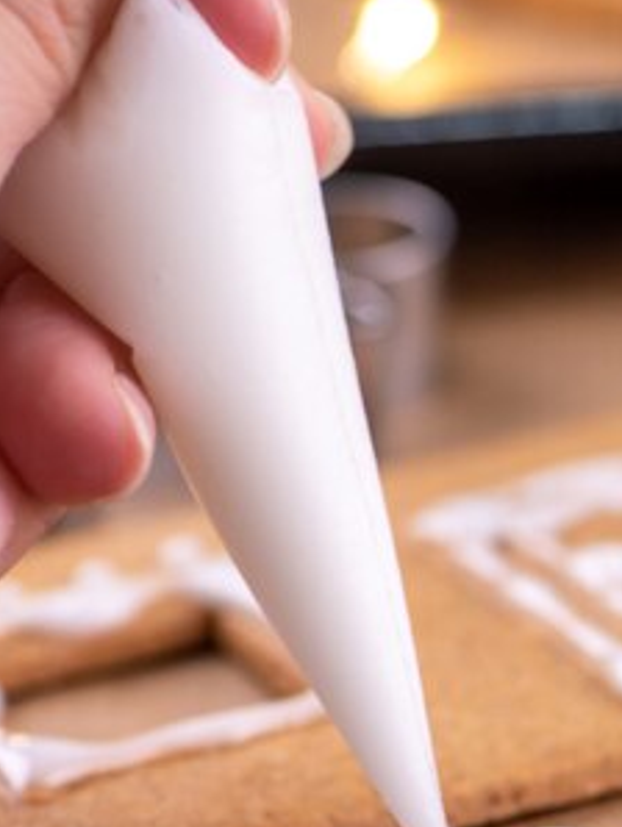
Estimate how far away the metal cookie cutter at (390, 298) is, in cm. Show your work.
Edges: (350, 174), (400, 449)
Physical span across the line of sight ≈ 3.9 cm
Span in pixels = √((400 - 350)² + (449 - 174)²) = 280 px
Focal length ≈ 4470 px
Depth = focal length × physical span / span in pixels = 4470 × 3.9 / 280 = 62.3 cm
